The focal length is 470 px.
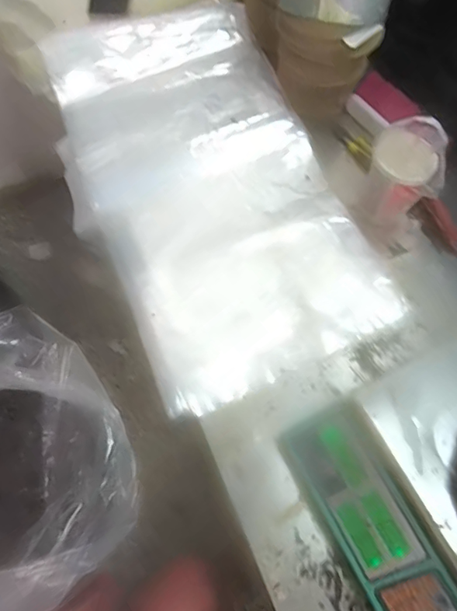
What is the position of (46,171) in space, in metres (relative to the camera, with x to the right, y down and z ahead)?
(-0.559, -0.410, 1.439)

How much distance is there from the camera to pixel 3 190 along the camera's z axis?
142.3 centimetres

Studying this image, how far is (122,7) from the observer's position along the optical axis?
86.1 centimetres

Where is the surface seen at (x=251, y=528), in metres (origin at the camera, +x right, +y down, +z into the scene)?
(0.028, 0.282, 0.606)

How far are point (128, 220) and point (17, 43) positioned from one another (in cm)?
39.8

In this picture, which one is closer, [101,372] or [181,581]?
[181,581]

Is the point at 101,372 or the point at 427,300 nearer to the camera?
the point at 427,300

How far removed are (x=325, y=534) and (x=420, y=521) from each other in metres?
0.126

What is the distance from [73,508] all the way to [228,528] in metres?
0.844

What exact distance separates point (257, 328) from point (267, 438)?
15.6 cm

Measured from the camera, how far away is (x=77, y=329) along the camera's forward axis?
53.99 inches

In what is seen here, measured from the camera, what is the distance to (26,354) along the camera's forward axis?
1.244 feet

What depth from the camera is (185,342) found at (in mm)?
694

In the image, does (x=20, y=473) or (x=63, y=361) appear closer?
(x=63, y=361)

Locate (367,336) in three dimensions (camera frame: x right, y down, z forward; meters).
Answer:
(0.200, 0.045, 0.689)

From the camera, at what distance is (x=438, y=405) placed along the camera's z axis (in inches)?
22.81

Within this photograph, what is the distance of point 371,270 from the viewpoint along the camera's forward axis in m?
0.722

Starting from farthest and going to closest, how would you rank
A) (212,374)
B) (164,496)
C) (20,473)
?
(164,496) > (212,374) > (20,473)

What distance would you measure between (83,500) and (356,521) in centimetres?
34.1

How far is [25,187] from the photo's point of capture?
4.693 ft

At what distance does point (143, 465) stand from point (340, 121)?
0.934 meters

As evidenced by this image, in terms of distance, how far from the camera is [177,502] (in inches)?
45.92

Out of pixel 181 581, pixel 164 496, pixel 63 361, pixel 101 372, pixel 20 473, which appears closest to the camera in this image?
pixel 63 361
